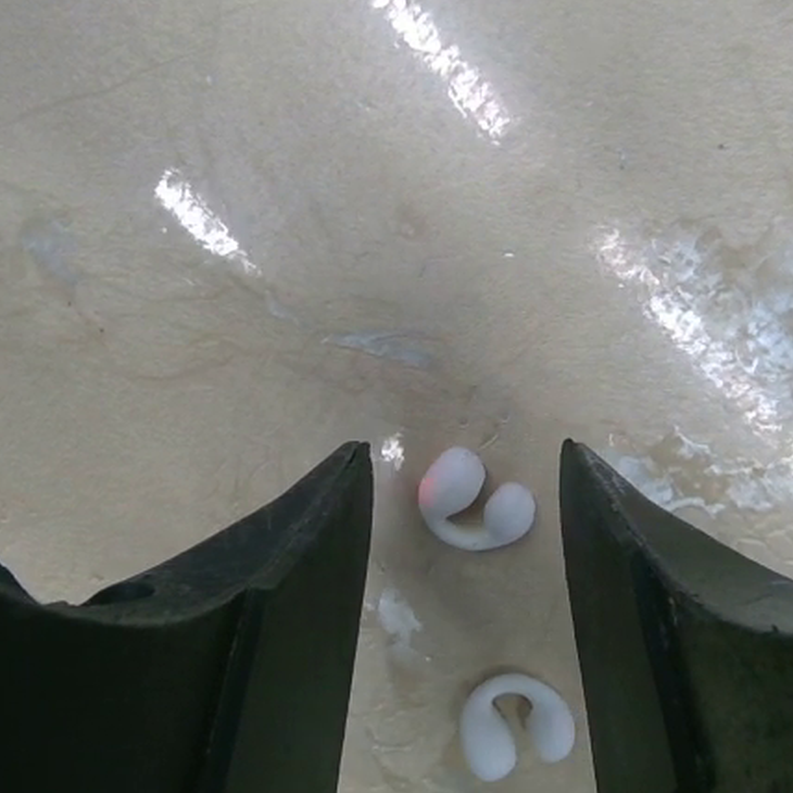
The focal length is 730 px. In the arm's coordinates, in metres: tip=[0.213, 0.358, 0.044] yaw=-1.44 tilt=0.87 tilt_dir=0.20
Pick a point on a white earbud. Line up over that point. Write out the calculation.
White earbud: pixel (486, 738)
Going straight down, the gripper lands at: (475, 441)
Error right in the picture ≈ 0.002 m
Error up in the picture ≈ -0.077 m
Picture right, in the arm's axes = (cos(yaw), sin(yaw)) = (cos(-1.44), sin(-1.44)) = (0.130, -0.991)
Picture up, in the arm's axes = (-sin(yaw), cos(yaw)) = (0.991, 0.130)
Move = error right × picture right + error up × picture up = 0.002 × (0.130, -0.991) + (-0.077) × (0.991, 0.130) = (-0.076, -0.012) m
Target = tip + move = (0.213, 0.358) + (-0.076, -0.012) = (0.137, 0.346) m
Length of the move = √((-0.076)² + (-0.012)²) = 0.077 m
Lined up before the move (within 0.02 m)? 0.077 ≥ 0.02, so no
